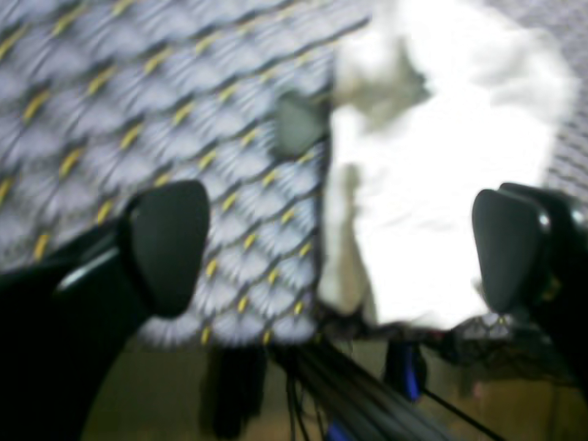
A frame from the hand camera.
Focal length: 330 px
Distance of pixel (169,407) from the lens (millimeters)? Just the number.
918
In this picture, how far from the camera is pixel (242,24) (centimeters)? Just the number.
19.5
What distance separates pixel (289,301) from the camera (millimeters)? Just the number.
218
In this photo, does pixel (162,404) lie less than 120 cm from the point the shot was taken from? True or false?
True.
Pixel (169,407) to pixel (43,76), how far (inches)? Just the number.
37.7
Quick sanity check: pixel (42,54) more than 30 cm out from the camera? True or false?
False.
